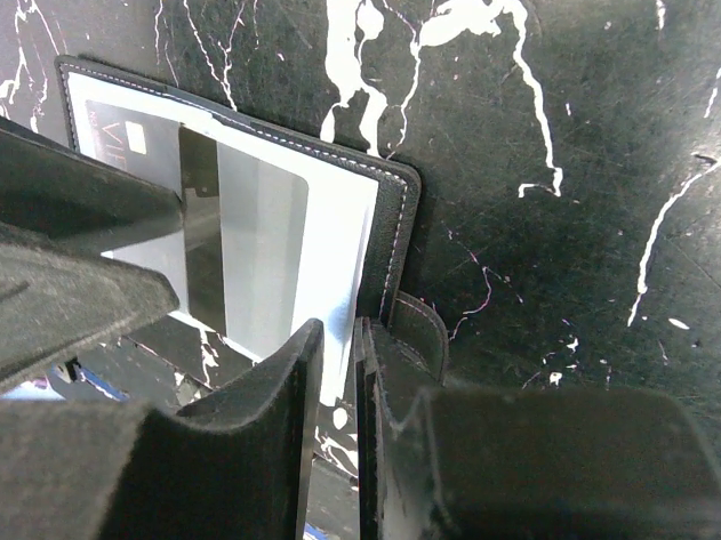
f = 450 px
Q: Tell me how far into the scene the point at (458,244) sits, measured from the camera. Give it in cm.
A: 12.9cm
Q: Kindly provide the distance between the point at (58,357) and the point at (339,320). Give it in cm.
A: 8.2cm
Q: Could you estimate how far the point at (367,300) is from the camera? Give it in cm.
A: 14.5cm
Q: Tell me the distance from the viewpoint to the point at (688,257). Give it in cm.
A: 10.1cm
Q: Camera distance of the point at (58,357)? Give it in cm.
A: 12.0cm
